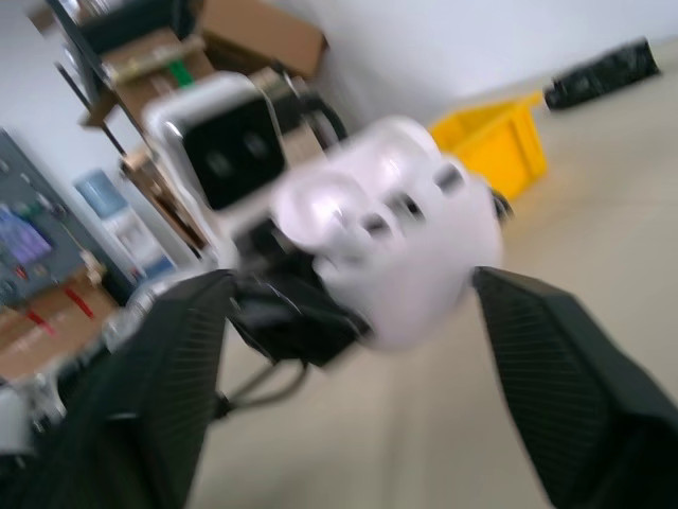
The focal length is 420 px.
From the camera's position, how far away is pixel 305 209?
0.355ft

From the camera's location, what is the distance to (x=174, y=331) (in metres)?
0.068

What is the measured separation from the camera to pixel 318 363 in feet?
0.454

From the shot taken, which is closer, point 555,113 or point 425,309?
point 425,309

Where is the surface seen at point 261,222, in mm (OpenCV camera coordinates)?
(-30, -13, 178)

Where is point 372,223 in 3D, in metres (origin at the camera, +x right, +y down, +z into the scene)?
(0.010, -0.007, 0.101)

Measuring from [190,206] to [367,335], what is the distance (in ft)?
0.364

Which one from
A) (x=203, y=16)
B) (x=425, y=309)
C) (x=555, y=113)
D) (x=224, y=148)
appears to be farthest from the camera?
(x=203, y=16)

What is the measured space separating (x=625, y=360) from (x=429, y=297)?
0.155 ft

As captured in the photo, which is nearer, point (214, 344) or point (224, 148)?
point (214, 344)

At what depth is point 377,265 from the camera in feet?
0.327

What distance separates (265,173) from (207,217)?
0.032m

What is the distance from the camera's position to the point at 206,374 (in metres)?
0.077

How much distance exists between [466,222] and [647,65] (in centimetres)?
56.0

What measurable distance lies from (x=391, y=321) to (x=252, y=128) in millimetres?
105

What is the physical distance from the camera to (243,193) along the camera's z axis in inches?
6.96

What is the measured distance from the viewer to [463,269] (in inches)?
4.19

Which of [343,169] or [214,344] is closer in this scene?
[214,344]

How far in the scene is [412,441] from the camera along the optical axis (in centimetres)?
22.6

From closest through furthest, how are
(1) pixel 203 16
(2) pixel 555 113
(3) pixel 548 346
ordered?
(3) pixel 548 346
(2) pixel 555 113
(1) pixel 203 16

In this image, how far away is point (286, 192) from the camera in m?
0.111

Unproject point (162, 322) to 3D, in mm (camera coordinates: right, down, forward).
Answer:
(-29, 12, 71)
